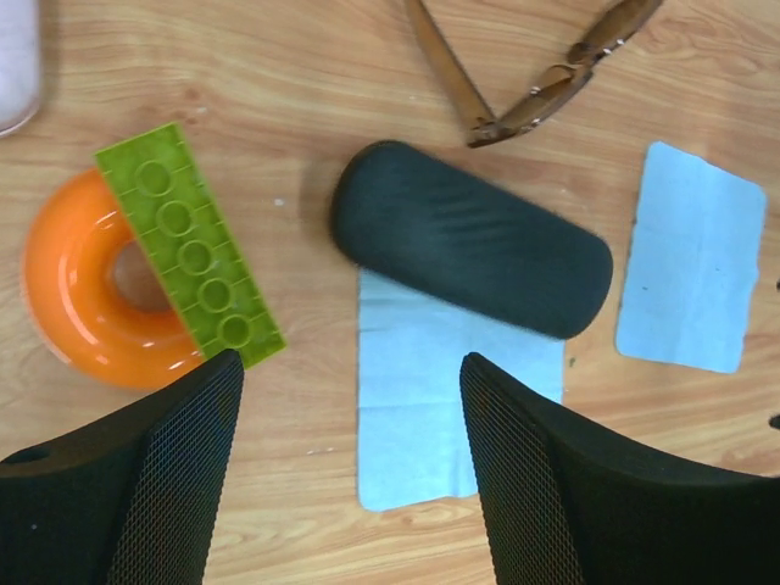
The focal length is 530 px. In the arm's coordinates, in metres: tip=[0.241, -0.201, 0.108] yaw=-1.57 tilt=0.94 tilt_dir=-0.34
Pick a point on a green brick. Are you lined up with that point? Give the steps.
Green brick: pixel (149, 170)
Where the gripper would land, going straight down: (279, 342)
Gap right in the image ≈ -0.050 m
Gap up in the image ≈ 0.064 m
Image right, in the arm's axes = (cos(yaw), sin(yaw)) = (cos(-1.57), sin(-1.57)) = (0.001, -1.000)
Image up, in the arm's axes = (-sin(yaw), cos(yaw)) = (1.000, 0.001)
Move = gap right × image right + gap up × image up = -0.050 × (0.001, -1.000) + 0.064 × (1.000, 0.001) = (0.064, 0.050) m
New position = tip + move = (0.241, -0.201) + (0.064, 0.050) = (0.305, -0.151) m
Length of the move = √(0.064² + 0.050²) = 0.081 m
Lined up (within 0.02 m)? 0.081 ≥ 0.02, so no
